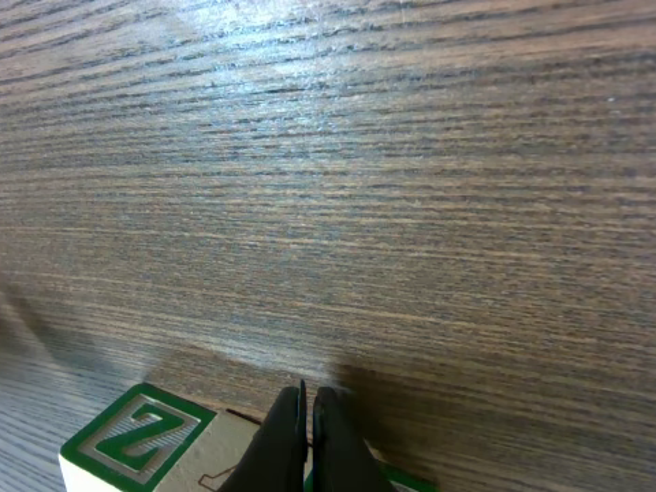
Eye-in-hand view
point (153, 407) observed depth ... 12.3 cm
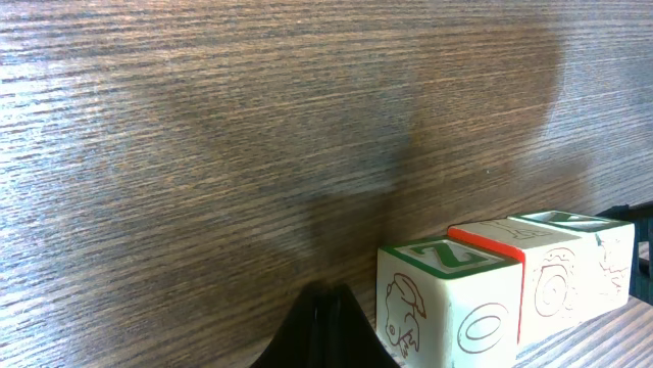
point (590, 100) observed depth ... 14.5 cm
